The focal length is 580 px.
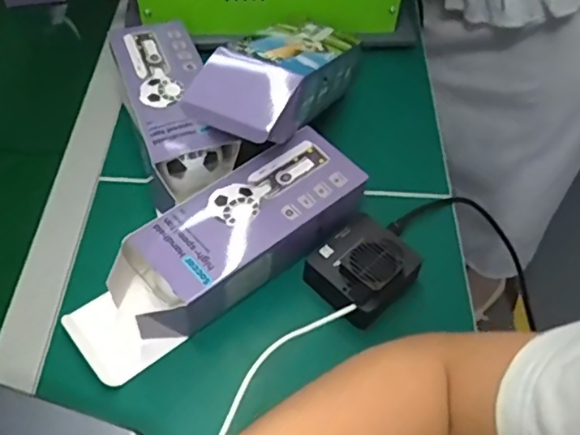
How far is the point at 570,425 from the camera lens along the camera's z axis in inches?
10.58

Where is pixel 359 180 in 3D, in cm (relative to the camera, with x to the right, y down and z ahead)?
(6.0, -3.2, 49.6)

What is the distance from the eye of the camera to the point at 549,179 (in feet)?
3.657

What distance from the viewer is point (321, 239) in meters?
0.501

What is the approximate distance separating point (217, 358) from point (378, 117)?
0.351 metres

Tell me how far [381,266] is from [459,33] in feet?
2.037

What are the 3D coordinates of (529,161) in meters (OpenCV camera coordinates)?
(0.446, -0.103, 1.081)

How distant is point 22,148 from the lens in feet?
2.242

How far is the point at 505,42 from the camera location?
900 mm

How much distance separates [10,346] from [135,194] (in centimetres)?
17.4

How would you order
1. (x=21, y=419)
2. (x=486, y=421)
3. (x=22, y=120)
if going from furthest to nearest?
(x=22, y=120) > (x=21, y=419) > (x=486, y=421)

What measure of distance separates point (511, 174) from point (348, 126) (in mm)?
543

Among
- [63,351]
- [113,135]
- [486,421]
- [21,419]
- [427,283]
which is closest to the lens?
[486,421]

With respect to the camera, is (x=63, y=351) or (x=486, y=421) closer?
(x=486, y=421)

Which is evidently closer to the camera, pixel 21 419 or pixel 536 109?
pixel 21 419

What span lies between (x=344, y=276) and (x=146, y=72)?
276 mm

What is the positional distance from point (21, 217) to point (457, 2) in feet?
2.329

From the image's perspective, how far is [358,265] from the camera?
1.544ft

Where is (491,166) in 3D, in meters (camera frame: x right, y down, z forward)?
(0.386, -0.097, 1.109)

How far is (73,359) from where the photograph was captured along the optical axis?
44.5 centimetres

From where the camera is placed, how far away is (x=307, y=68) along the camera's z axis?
0.481m

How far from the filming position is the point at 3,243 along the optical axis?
66.9cm

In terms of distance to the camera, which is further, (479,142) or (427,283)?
(479,142)
